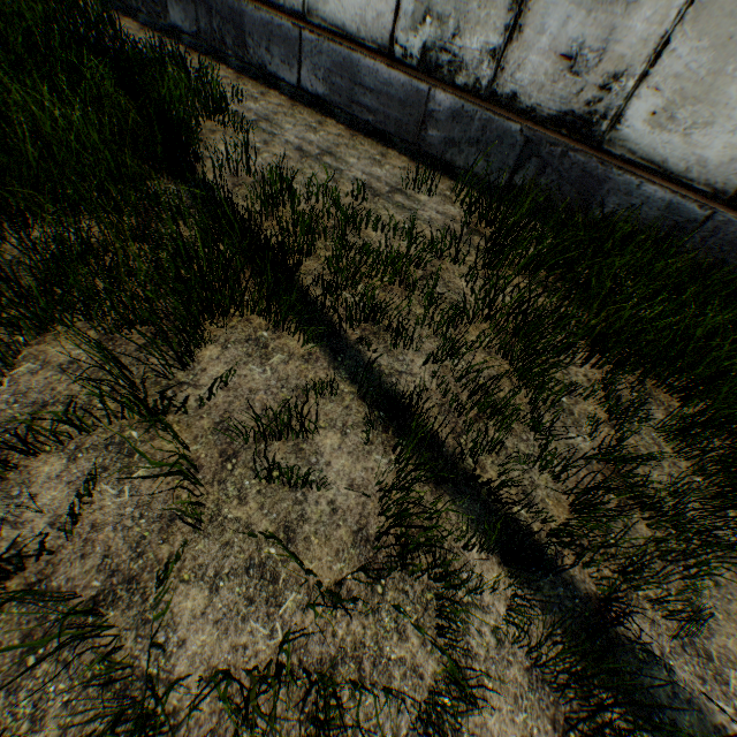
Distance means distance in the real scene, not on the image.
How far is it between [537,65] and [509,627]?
453 cm

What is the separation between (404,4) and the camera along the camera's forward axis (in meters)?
3.74

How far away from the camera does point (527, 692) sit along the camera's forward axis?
1.66 meters

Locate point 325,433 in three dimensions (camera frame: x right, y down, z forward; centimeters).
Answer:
(-26, 39, 223)

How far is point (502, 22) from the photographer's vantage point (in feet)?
11.2

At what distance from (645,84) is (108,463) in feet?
16.1

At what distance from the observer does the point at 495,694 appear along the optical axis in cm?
164

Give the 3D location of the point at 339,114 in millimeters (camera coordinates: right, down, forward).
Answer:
(-407, -3518, 5105)

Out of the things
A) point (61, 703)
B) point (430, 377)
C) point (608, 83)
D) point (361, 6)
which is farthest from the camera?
point (361, 6)

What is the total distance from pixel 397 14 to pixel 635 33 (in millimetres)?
2251

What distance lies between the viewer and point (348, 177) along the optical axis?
411 cm

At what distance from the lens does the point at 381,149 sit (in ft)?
15.4

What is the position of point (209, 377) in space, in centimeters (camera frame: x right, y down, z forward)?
(-100, 5, 232)

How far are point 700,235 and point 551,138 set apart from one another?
67.3 inches

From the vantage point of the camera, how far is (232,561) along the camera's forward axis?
1.76 meters

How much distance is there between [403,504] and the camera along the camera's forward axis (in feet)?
6.33

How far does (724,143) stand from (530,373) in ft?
8.63

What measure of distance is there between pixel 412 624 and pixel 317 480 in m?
0.82

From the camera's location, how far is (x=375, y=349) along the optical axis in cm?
259

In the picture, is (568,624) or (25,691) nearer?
(25,691)

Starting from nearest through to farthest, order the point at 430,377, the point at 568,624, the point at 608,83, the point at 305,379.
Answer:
the point at 568,624 < the point at 305,379 < the point at 430,377 < the point at 608,83

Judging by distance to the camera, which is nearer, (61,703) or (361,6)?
(61,703)

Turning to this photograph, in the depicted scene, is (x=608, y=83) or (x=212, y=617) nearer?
(x=212, y=617)
